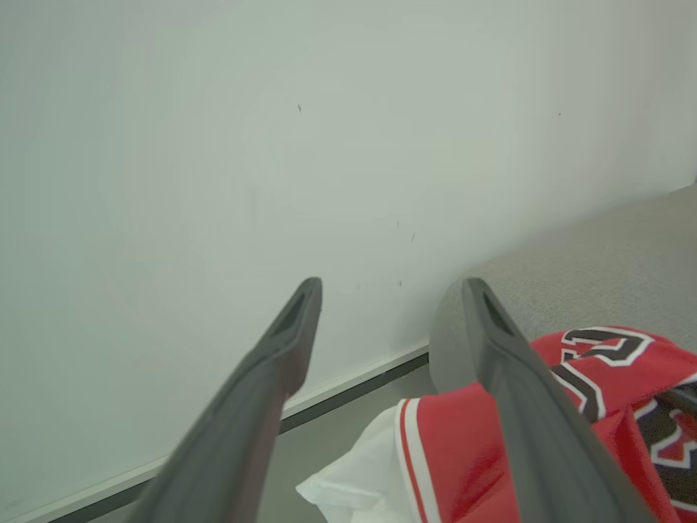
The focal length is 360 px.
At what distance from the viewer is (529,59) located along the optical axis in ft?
2.077

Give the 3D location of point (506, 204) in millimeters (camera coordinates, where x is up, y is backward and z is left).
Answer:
(130, -765, -359)

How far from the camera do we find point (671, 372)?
0.121 meters

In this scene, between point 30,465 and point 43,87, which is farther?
point 30,465

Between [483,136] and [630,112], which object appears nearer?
[483,136]

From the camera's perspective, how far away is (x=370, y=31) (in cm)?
49.8

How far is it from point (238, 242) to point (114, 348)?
0.733 ft

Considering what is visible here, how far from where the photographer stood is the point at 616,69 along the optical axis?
740 mm

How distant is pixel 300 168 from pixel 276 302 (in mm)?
221

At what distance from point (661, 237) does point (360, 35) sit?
2.119ft

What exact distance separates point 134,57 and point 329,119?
0.237 metres

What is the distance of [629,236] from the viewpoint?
607 mm

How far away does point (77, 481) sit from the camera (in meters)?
0.558

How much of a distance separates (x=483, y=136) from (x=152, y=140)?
54.8cm

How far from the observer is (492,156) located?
0.693 m

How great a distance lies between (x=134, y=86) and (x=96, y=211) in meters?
0.152

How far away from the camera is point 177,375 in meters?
0.570

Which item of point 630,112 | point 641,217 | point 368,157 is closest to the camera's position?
point 368,157

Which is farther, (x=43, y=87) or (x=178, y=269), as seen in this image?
(x=178, y=269)

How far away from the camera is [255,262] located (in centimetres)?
55.8

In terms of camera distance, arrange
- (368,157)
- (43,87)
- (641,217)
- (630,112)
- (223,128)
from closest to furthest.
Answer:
(43,87), (223,128), (368,157), (641,217), (630,112)

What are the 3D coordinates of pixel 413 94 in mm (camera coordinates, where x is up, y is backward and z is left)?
(269, -565, -106)

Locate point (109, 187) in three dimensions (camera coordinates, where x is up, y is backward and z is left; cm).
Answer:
(8.7, -44.0, 27.9)
